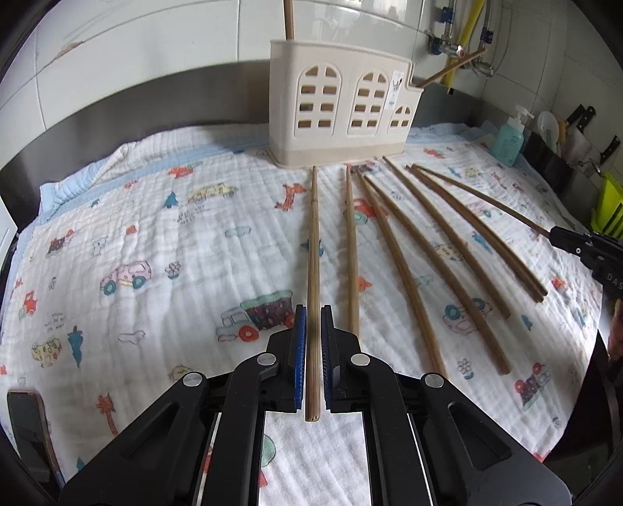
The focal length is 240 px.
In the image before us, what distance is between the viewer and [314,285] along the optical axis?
0.153 m

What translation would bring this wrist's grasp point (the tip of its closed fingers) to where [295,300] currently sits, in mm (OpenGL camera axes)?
(-12, 4, -21)

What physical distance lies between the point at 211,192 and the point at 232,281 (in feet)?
0.358

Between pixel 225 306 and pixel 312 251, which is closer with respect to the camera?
pixel 225 306

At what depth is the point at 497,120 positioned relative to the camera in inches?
17.15

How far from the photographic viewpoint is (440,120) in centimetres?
44.8

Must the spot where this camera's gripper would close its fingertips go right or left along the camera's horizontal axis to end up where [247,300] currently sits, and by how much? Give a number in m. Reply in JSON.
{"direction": "left", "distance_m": 0.043}

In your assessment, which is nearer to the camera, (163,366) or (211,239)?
(163,366)

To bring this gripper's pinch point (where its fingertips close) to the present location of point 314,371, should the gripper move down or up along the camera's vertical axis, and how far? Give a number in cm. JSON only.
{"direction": "down", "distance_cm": 2.5}

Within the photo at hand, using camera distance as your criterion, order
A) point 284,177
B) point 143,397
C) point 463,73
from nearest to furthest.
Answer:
point 143,397
point 284,177
point 463,73

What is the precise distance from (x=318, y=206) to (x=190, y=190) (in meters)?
0.132

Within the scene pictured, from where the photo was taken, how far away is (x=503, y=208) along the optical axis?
0.259 meters

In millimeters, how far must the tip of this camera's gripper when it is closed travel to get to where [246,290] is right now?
50

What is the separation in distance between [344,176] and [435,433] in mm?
245

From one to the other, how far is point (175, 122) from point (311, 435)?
0.367m

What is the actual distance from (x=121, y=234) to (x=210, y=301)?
0.411ft

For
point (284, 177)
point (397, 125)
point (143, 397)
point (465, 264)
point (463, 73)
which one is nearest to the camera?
point (143, 397)

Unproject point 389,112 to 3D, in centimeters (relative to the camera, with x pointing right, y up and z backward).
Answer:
(9.0, 16.6, -24.2)

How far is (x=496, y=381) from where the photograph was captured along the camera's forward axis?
11.6cm

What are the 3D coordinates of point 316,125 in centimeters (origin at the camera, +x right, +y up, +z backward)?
(0.3, 13.2, -22.5)

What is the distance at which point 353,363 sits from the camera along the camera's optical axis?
0.074 metres

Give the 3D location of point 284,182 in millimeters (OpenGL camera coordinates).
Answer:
(-30, 69, -234)

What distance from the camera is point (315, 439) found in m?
0.097

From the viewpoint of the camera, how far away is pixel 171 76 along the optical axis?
20.5 cm

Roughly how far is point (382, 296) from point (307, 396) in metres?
0.086

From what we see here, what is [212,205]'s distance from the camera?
203mm

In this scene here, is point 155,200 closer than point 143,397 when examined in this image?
No
